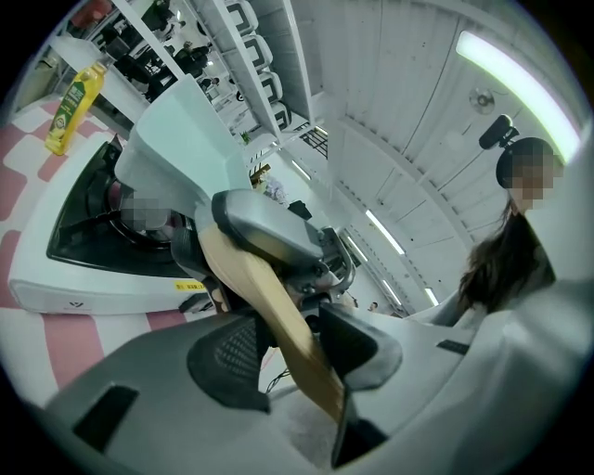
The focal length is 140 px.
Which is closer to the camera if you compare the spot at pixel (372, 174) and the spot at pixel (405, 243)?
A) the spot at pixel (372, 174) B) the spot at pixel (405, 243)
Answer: A) the spot at pixel (372, 174)
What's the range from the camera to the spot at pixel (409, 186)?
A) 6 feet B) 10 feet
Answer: A) 6 feet
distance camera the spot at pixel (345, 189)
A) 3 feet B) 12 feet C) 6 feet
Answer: B) 12 feet
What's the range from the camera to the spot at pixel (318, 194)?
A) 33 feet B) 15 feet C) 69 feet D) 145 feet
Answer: B) 15 feet
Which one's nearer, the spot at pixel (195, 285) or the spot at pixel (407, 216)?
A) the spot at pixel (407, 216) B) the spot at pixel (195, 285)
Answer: B) the spot at pixel (195, 285)
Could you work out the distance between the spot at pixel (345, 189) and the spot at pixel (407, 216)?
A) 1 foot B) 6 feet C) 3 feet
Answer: B) 6 feet
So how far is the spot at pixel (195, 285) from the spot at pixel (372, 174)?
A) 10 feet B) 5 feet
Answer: A) 10 feet
